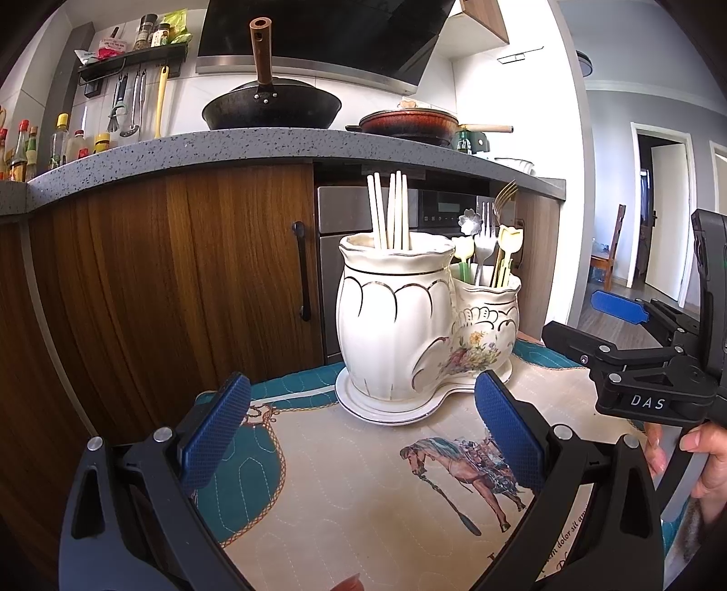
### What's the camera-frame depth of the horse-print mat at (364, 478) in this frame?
That's 171 mm.

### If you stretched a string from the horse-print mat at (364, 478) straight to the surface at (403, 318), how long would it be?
Somewhere around 119 mm.

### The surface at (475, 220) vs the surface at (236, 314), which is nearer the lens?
The surface at (475, 220) is closest.

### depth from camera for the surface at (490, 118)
I'd say 1021 mm.

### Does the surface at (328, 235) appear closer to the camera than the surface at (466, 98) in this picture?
yes

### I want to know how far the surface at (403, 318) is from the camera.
Estimated at 175 mm.

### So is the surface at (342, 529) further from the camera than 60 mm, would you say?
yes

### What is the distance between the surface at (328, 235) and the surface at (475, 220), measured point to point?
About 230 mm, straight-line.

